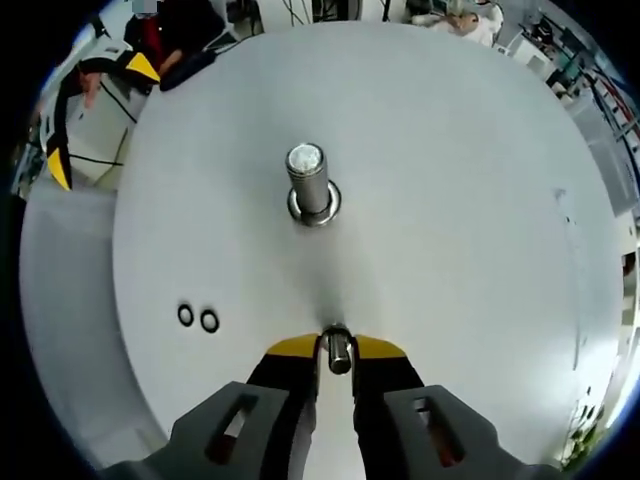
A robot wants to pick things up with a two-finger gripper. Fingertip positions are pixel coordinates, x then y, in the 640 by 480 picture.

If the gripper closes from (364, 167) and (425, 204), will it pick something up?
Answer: No

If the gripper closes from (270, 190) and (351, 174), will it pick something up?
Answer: Yes

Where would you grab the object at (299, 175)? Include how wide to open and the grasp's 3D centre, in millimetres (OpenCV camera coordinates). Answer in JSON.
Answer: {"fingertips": [[276, 194], [346, 181]], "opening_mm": 41, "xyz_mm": [-9, -32, 117]}

